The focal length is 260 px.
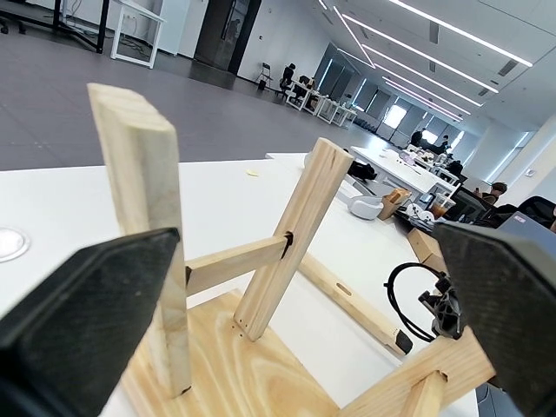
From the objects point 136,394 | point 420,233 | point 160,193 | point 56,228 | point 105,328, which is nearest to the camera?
point 105,328

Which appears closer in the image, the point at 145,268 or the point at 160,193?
the point at 145,268

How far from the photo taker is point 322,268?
1.536 feet

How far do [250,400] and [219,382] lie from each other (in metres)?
0.033

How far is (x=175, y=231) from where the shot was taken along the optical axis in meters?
0.090

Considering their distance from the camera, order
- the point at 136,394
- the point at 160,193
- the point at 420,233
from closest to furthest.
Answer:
the point at 160,193 < the point at 136,394 < the point at 420,233

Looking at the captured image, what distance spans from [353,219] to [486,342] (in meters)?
0.751

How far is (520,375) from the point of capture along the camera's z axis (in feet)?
0.203

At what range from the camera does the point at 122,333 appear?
6.5 cm

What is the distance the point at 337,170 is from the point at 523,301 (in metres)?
0.166

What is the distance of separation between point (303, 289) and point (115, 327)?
1.283 ft

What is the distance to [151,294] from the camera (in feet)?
0.256

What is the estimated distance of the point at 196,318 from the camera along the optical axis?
0.289 m

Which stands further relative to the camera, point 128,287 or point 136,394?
point 136,394

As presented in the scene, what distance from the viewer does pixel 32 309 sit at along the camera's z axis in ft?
0.152

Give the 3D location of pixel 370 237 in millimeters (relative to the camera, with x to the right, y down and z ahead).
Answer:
(221, 46, 758)

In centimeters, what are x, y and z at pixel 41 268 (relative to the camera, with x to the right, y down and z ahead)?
(-26.4, 4.8, 27.4)

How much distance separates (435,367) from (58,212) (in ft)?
1.486

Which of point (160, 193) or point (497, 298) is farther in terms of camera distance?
point (160, 193)

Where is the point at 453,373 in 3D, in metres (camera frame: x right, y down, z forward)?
(0.125, 0.120, 0.207)

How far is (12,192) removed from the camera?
32.3 cm

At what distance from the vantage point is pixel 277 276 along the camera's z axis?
263mm

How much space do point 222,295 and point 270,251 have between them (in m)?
0.140
